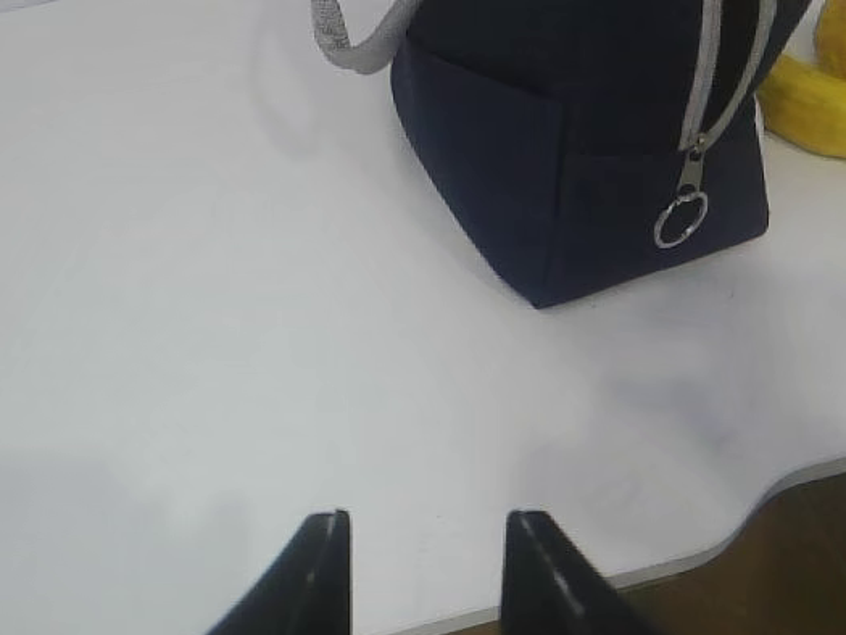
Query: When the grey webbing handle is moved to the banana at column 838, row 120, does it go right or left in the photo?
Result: Right.
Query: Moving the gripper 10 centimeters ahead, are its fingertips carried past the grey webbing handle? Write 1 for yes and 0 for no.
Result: 0
